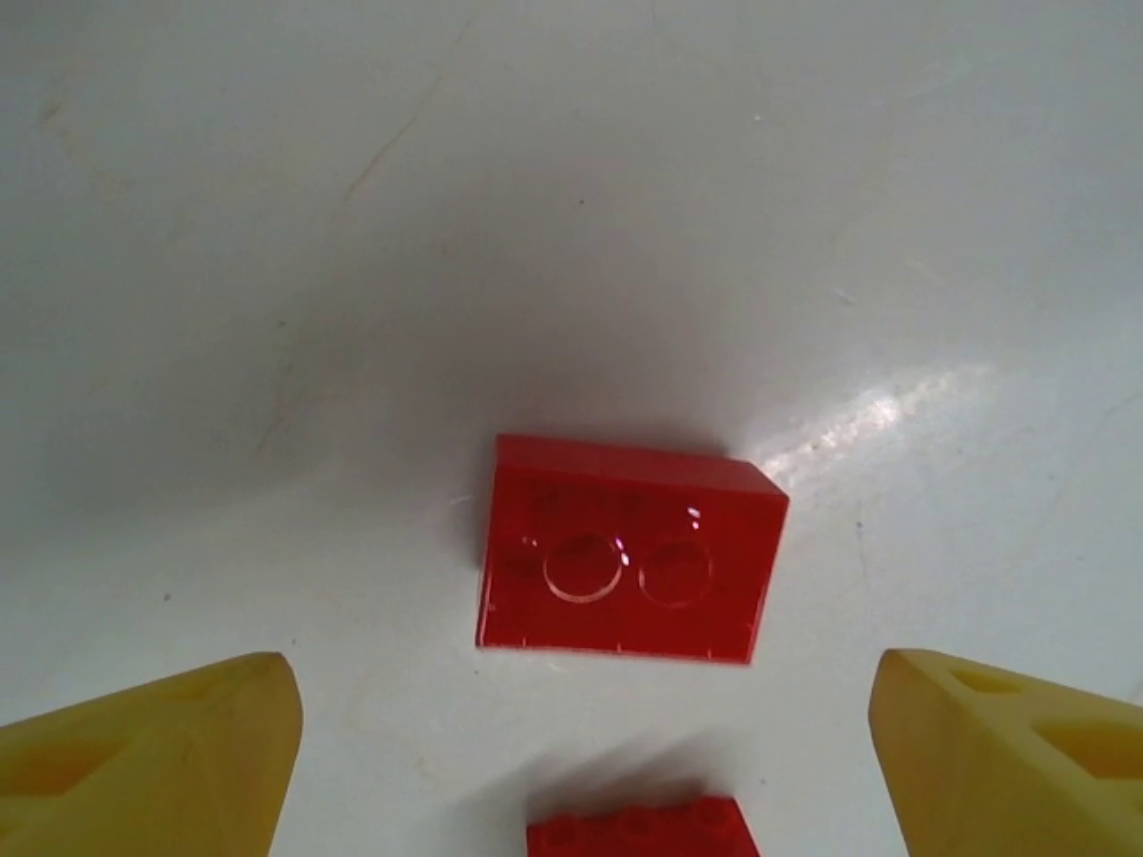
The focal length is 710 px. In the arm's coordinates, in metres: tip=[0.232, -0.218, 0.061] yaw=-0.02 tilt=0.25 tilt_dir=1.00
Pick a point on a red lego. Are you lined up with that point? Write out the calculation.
Red lego: at (627, 552)
Where the gripper would land: (565, 608)
Gap right in the image ≈ 0.011 m
Gap up in the image ≈ 0.009 m
Image right, in the arm's axes = (cos(yaw), sin(yaw)) = (cos(-0.02), sin(-0.02)) = (1.000, -0.020)
Image up, in the arm's axes = (-sin(yaw), cos(yaw)) = (0.020, 1.000)
Move = gap right · image right + gap up · image up = 0.011 · (1.000, -0.020) + 0.009 · (0.020, 1.000) = (0.011, 0.009) m
Target = tip + move = (0.232, -0.218) + (0.011, 0.009) = (0.243, -0.209) m
Distance to move = √(0.011² + 0.009²) = 0.014 m
Lined up (within 0.02 m)? 0.014 < 0.02, so yes
